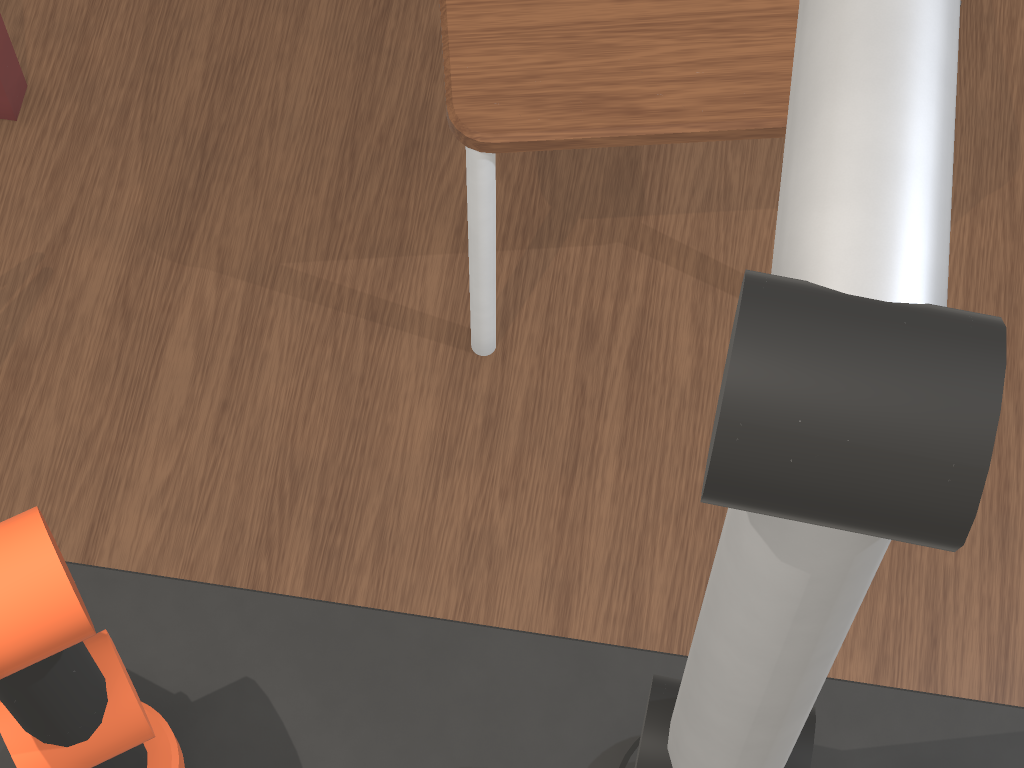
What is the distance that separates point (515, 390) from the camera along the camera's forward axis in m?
2.26

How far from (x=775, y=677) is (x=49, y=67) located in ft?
5.57

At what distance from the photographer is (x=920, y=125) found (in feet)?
2.71

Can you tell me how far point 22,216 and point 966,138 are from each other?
3.618 feet

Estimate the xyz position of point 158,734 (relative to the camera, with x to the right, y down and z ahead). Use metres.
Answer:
(-0.230, 0.228, 1.328)

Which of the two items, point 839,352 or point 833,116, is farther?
point 833,116

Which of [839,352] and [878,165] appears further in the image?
[878,165]

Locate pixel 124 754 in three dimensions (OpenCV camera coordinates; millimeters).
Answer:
(-238, 228, 1255)

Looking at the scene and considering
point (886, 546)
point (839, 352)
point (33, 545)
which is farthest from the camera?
point (33, 545)

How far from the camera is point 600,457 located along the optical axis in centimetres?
222.5

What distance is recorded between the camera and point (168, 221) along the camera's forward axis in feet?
7.70

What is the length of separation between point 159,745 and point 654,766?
1.118 ft

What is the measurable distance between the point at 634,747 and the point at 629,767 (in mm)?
14

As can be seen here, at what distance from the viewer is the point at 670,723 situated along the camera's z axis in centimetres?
119.2

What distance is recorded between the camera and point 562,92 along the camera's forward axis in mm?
1880

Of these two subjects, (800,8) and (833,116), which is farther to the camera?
(800,8)

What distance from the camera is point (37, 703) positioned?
1092 mm

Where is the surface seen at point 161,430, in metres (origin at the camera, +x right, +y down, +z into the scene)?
(-0.384, 0.051, 2.236)

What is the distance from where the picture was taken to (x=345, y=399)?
2.25 metres

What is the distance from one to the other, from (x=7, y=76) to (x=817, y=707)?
137.1 cm

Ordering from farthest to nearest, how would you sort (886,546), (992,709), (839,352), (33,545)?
(992,709) > (33,545) > (886,546) > (839,352)

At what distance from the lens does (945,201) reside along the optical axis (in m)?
0.82

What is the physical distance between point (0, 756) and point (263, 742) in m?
0.17
